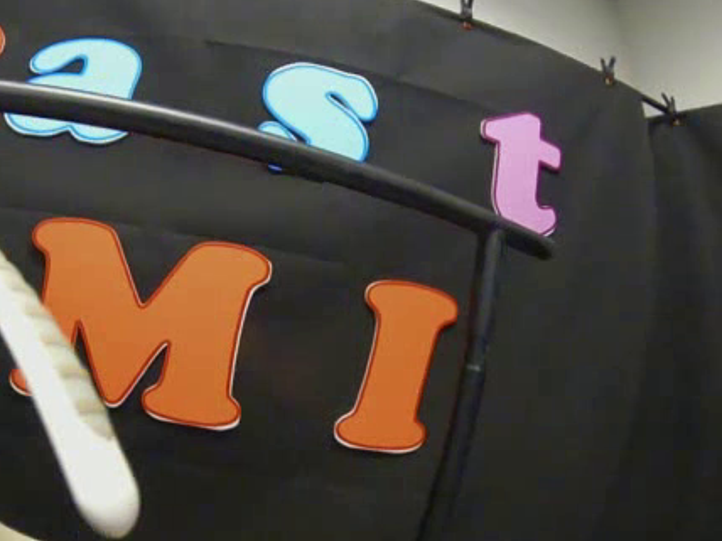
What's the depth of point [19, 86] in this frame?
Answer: 19.8cm
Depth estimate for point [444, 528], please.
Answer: 31.2cm
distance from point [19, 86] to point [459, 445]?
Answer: 32.7cm
